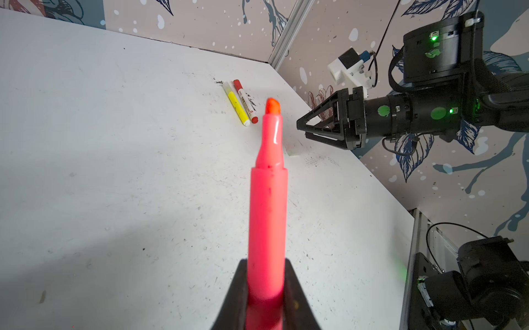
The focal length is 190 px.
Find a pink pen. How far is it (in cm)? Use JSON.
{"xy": [267, 239], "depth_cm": 6.3}
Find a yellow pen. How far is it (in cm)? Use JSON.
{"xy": [239, 110], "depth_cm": 41.4}
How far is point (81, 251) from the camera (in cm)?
16.7
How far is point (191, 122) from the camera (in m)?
0.334
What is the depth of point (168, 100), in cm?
33.8
